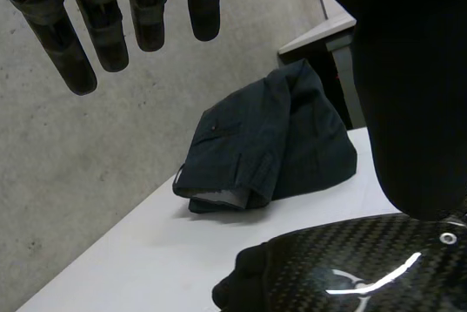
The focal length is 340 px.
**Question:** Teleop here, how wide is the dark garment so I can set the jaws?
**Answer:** I'd estimate 19.5 cm.

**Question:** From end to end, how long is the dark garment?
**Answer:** It's 30.8 cm long.

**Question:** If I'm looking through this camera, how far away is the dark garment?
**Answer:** Looks like 50.0 cm.

